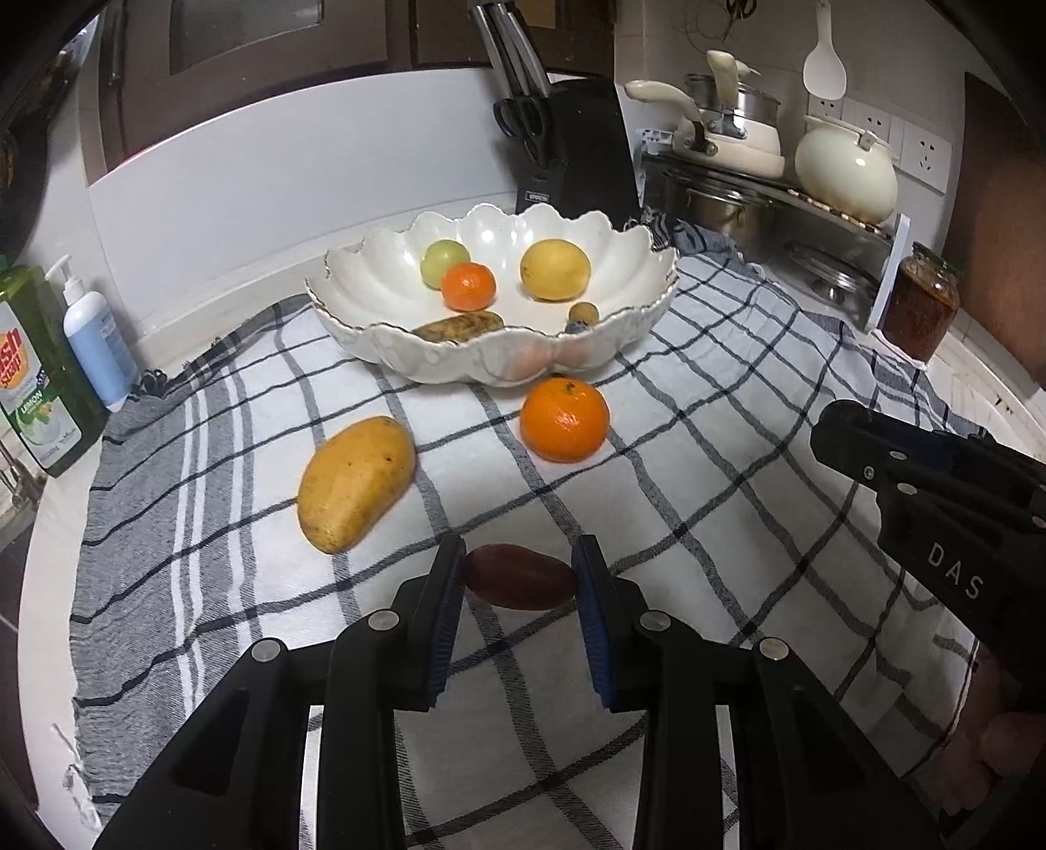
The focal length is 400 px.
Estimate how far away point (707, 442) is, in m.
0.227
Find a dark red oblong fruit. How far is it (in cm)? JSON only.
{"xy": [520, 577], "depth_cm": 10.6}
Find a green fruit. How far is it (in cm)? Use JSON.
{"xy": [443, 262], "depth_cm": 33.6}
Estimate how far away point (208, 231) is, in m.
0.292
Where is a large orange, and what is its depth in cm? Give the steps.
Pixel: (564, 420)
Edges: (519, 409), (608, 432)
Apparent size = sqrt((608 - 519)**2 + (432 - 409)**2) = 92 px
Physical size ~ 4.8 cm
Distance = focal length * physical size / apparent size = 400 * 4.8 / 92 = 20.9 cm
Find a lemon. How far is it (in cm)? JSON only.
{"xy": [554, 270], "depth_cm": 30.5}
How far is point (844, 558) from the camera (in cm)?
16.3
